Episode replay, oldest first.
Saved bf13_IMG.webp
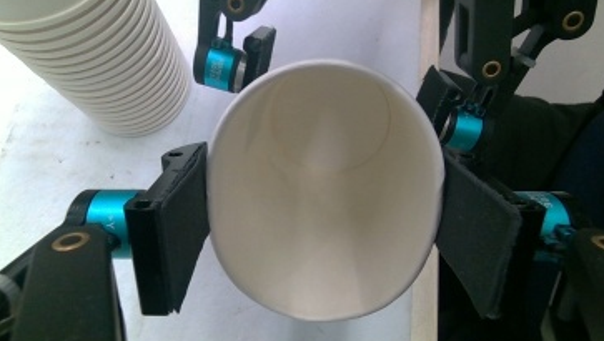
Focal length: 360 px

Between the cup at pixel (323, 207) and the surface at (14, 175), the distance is 8 in.
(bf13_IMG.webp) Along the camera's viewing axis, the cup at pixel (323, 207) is 5 in out.
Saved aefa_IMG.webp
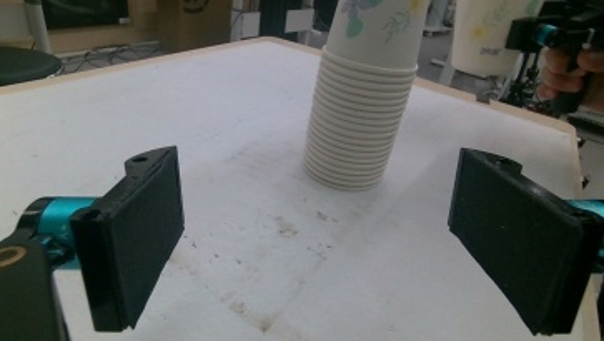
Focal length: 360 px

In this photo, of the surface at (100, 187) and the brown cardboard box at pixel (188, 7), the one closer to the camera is the surface at (100, 187).
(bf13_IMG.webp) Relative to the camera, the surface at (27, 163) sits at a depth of 9 in.
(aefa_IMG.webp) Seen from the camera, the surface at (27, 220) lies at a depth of 3 in.
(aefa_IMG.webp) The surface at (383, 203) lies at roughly 11 in from the camera.
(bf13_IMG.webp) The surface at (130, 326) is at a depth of 7 in.
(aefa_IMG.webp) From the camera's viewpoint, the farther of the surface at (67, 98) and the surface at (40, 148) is the surface at (67, 98).
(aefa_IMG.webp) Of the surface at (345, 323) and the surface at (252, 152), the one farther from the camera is the surface at (252, 152).
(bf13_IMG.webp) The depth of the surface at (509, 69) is 4 in.
